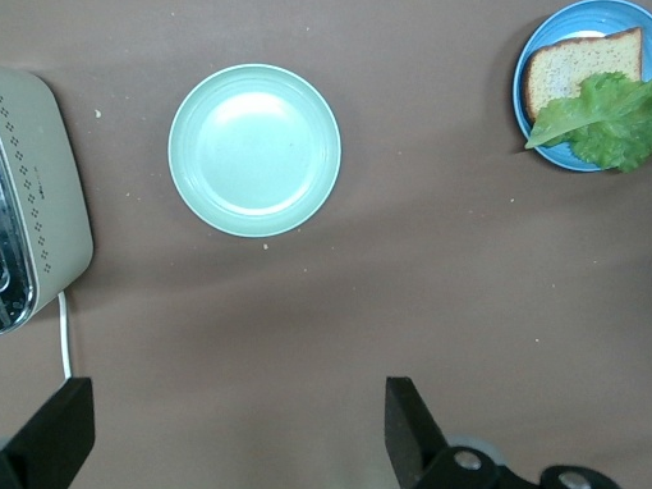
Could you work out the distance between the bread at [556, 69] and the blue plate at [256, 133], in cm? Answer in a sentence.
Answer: That's roughly 36.1 cm.
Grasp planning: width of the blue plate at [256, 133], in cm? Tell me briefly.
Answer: Around 19.9 cm, I'd say.
